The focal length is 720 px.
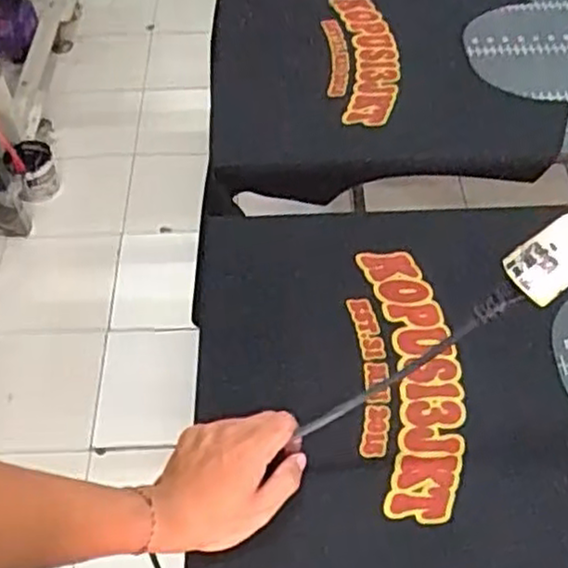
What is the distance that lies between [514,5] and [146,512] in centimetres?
87.5

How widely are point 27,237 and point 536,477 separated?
182.4 cm

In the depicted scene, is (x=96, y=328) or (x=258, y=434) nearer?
(x=258, y=434)

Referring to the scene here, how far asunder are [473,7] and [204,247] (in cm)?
55.4

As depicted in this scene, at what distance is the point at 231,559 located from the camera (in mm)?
549

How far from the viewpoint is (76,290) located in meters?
2.007

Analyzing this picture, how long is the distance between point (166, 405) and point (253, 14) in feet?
3.653

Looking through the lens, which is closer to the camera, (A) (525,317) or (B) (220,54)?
(A) (525,317)

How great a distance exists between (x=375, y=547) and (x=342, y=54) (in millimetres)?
654

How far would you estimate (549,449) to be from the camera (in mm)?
612

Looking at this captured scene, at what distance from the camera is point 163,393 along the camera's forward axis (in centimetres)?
188.5

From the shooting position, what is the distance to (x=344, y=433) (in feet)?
2.042

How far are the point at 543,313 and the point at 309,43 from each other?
61.3cm

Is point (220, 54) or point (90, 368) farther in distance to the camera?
point (90, 368)

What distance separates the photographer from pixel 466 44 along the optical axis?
968 mm

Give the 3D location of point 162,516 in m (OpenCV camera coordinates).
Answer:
(-0.088, 0.169, 0.523)

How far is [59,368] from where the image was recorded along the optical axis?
6.249 feet

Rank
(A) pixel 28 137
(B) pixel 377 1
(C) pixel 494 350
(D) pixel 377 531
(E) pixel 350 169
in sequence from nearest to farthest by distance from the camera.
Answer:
(D) pixel 377 531 < (C) pixel 494 350 < (E) pixel 350 169 < (B) pixel 377 1 < (A) pixel 28 137

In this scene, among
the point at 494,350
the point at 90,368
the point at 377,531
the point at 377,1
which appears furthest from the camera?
the point at 90,368

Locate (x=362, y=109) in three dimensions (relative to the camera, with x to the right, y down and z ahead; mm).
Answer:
(97, -217, 897)

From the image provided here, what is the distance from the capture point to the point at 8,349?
6.212 feet

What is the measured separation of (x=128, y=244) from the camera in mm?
2030

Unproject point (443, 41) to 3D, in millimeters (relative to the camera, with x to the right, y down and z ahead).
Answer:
(217, -330, 985)
